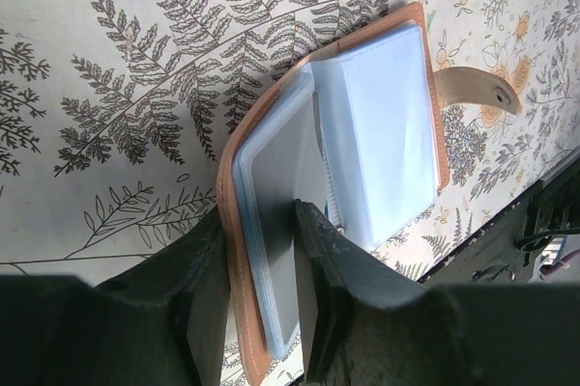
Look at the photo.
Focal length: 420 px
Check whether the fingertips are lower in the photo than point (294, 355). No.
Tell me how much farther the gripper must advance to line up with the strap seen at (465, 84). Around 93 mm.
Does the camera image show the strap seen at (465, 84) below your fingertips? No.
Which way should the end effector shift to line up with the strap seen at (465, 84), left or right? Right.
